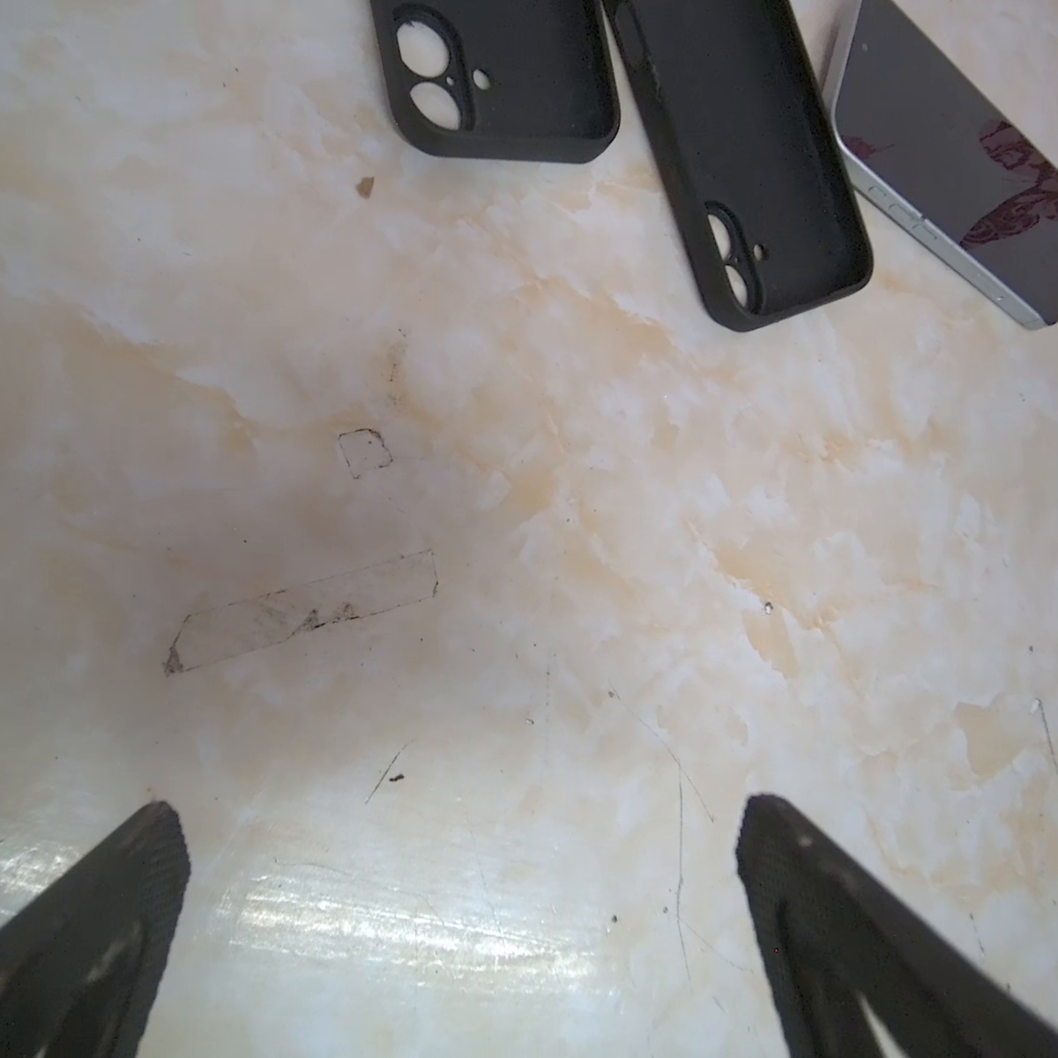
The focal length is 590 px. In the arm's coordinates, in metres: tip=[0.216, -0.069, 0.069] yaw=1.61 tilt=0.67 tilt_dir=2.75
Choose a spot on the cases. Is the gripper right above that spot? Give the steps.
Cases: pixel (747, 166)
Spot straight below the gripper: (377, 748)
Gap right in the picture ≈ 0.127 m
Gap up in the picture ≈ 0.176 m
Picture right, in the arm's axes = (cos(yaw), sin(yaw)) = (cos(1.61), sin(1.61)) = (-0.039, 0.999)
Picture up, in the arm's axes = (-sin(yaw), cos(yaw)) = (-0.999, -0.039)
Move = gap right × picture right + gap up × picture up = 0.127 × (-0.039, 0.999) + 0.176 × (-0.999, -0.039) = (-0.181, 0.120) m
Goal = tip + move = (0.216, -0.069) + (-0.181, 0.120) = (0.035, 0.051) m
Length of the move = √((-0.181)² + 0.120²) = 0.217 m
Lined up (within 0.02 m)? 0.217 ≥ 0.02, so no
